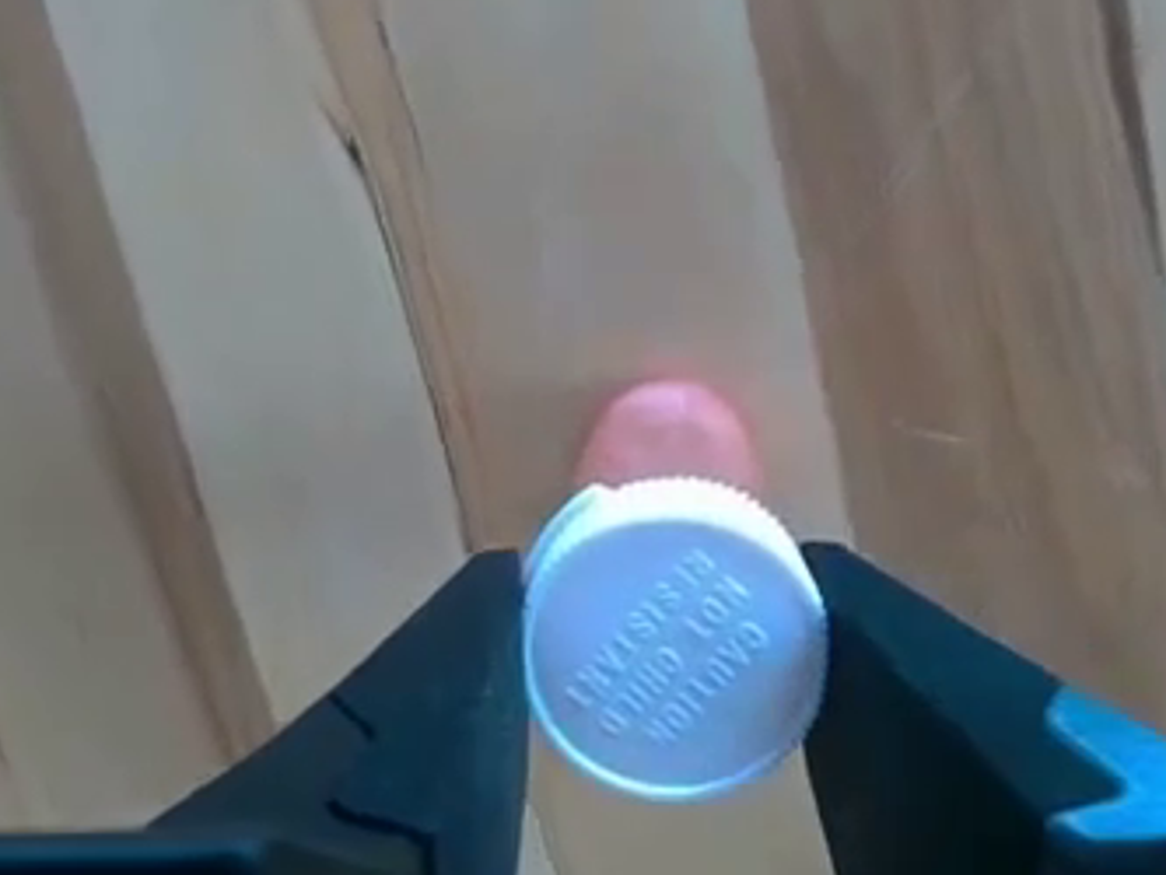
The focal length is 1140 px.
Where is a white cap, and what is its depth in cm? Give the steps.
Location: (674, 621)
Opposite edges: (674, 481), (674, 799)
Size in the image = 799 - 481 = 318 px
Physical size: about 2.7 cm
Depth = focal length * physical size / size in the image = 1140 * 2.7 / 318 = 9.7 cm
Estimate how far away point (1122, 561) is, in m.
0.158
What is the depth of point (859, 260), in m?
0.150
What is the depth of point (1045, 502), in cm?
15.7
